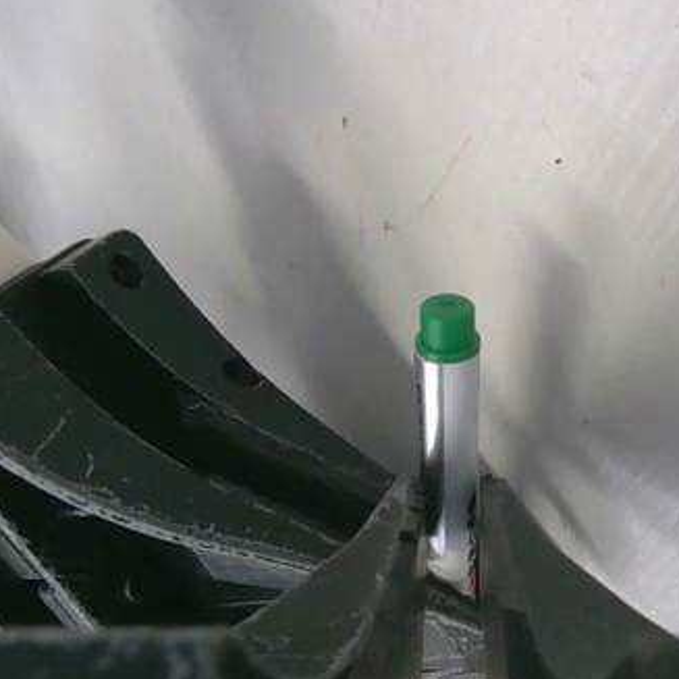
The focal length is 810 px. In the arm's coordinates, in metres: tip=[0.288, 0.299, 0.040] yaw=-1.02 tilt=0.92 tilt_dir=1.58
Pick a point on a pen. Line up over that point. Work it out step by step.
Pen: pixel (447, 347)
Spot straight below the gripper: (454, 491)
Gap right in the image ~ 0.004 m
Gap up in the image ~ 0.031 m
Image right, in the arm's axes = (cos(yaw), sin(yaw)) = (cos(-1.02), sin(-1.02)) = (0.523, -0.852)
Image up, in the arm's axes = (-sin(yaw), cos(yaw)) = (0.852, 0.523)
Move = gap right * image right + gap up * image up = 0.004 * (0.523, -0.852) + 0.031 * (0.852, 0.523) = (0.029, 0.013) m
Goal = tip + move = (0.288, 0.299) + (0.029, 0.013) = (0.317, 0.312) m
Distance to move = sqrt(0.029**2 + 0.013**2) = 0.032 m
Lined up before the move (within 0.02 m)? 0.032 >= 0.02, so no
